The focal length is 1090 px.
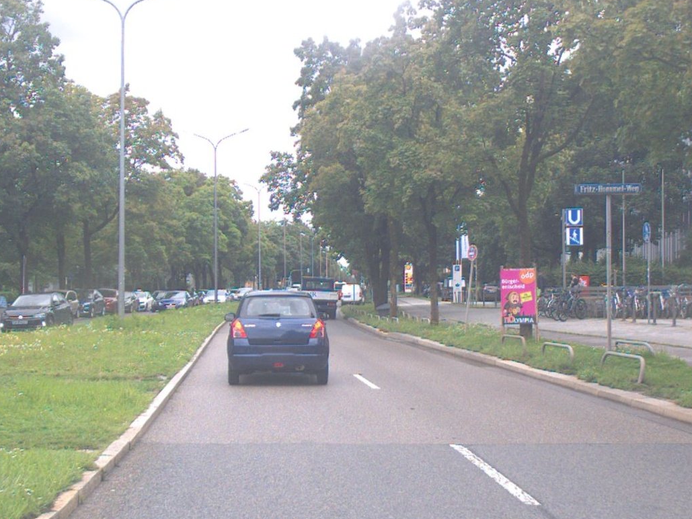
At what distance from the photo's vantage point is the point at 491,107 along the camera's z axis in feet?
78.4

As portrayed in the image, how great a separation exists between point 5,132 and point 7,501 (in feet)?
177

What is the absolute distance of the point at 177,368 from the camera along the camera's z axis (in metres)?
20.2

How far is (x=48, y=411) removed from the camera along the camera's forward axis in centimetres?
1203

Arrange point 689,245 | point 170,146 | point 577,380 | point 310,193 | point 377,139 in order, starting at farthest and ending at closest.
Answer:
1. point 170,146
2. point 689,245
3. point 310,193
4. point 377,139
5. point 577,380

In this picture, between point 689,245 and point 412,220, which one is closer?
point 412,220

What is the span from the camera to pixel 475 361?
24.7m

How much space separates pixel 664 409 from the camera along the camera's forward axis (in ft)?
45.5

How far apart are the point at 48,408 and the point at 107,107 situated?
204 ft

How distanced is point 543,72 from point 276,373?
960 centimetres

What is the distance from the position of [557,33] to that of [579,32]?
360 mm

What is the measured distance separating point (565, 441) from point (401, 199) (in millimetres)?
23129

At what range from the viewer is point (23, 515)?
6.39m

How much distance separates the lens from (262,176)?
6247 cm

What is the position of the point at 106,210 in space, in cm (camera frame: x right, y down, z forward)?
(-1697, -335, 7668)

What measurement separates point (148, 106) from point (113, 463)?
227 ft

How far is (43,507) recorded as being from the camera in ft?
22.0

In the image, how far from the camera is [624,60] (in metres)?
14.9

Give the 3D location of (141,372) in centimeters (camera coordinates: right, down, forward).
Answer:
(-364, 191, 1923)

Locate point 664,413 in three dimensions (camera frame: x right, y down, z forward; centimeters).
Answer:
(406, 186, 1385)

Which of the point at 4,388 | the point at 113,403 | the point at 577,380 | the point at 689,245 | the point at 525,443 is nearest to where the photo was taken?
the point at 525,443

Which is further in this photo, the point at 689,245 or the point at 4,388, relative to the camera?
the point at 689,245

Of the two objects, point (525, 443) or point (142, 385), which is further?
point (142, 385)
